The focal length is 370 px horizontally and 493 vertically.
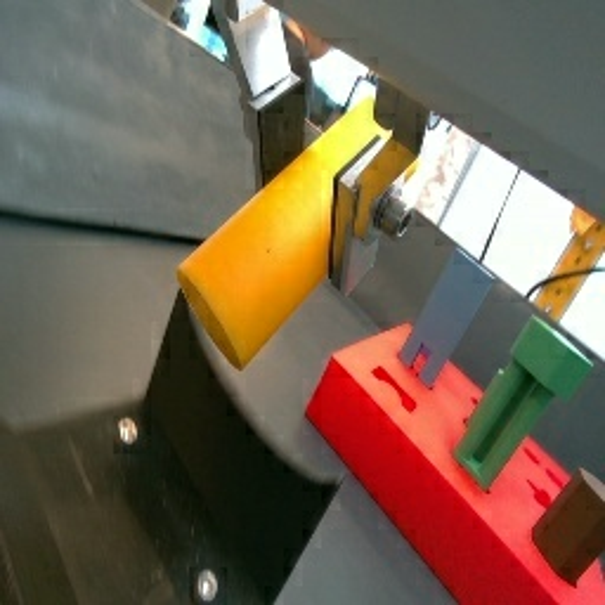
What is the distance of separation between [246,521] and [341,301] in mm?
419

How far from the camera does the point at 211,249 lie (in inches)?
4.62

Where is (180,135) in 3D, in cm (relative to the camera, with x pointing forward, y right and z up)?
(44.0, -13.8, 15.0)

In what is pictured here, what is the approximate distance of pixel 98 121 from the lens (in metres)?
0.355

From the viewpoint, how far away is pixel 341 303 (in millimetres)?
578

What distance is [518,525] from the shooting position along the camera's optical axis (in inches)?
10.59

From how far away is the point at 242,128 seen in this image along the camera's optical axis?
540 mm

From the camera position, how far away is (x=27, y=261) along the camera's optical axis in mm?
268

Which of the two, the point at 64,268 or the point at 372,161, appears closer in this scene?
the point at 372,161

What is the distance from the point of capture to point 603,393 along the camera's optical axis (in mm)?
450

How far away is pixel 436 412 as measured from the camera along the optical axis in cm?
33.5

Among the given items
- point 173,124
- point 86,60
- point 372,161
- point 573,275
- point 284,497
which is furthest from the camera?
point 573,275

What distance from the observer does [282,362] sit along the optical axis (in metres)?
0.362

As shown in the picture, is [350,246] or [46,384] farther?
[46,384]

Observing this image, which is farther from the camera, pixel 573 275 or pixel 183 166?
pixel 573 275

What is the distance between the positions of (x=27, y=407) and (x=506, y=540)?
11.78 inches

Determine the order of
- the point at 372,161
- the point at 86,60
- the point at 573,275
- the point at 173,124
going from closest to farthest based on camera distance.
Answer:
the point at 372,161, the point at 86,60, the point at 173,124, the point at 573,275

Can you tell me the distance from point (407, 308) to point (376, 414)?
306 mm

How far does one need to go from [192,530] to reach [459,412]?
0.283 meters

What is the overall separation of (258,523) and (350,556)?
90 mm

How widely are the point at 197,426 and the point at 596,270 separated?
0.520m

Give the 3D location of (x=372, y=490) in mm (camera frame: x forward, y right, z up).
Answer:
(291, 60, -112)

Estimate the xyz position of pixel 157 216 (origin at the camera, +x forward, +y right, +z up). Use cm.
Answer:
(39.4, -14.8, 6.9)
